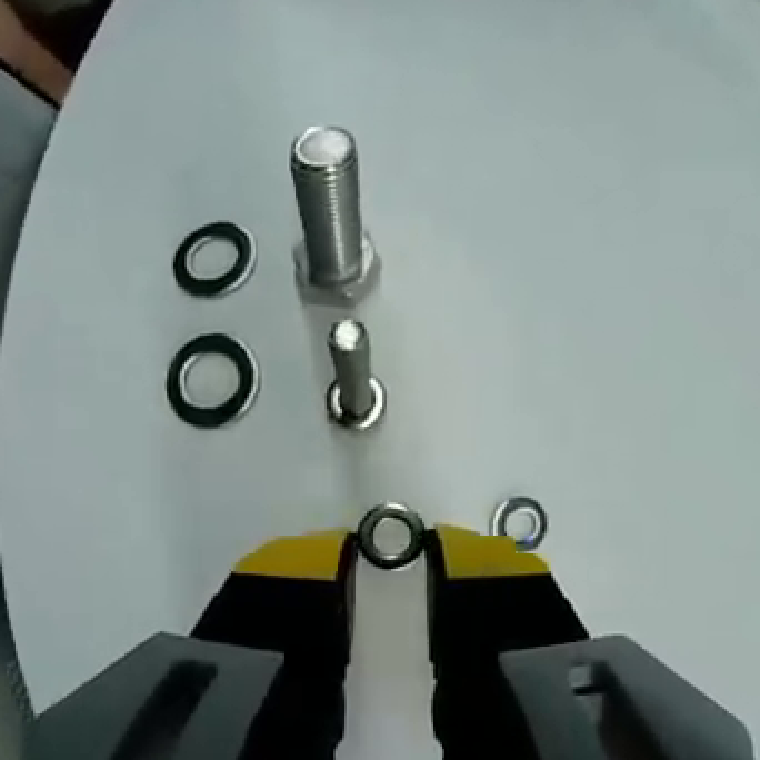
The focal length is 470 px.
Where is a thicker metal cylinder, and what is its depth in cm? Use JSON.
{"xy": [325, 150], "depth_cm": 12.1}
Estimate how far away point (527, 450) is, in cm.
15.1
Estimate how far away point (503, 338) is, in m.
0.169
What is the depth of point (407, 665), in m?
0.120
